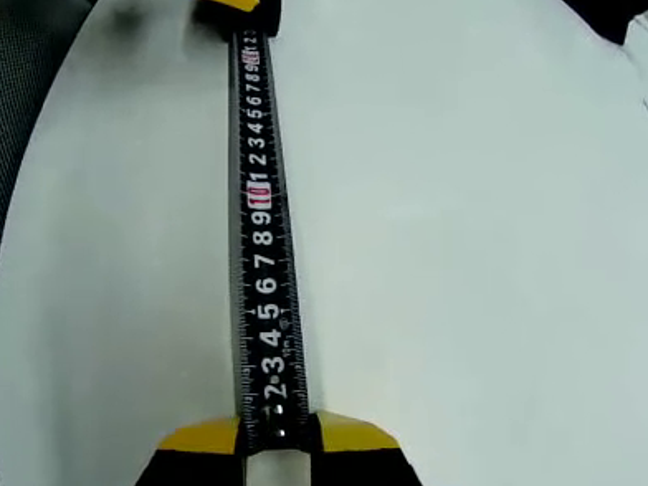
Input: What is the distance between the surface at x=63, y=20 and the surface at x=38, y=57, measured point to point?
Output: 2.3 in.
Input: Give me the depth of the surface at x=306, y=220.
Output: 6.1 in.
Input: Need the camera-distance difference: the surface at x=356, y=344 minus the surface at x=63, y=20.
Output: -3.0 in.
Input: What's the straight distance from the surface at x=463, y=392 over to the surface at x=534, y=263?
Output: 3.0 in.
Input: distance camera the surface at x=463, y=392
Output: 5.1 in.
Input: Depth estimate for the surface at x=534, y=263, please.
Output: 6.2 in.
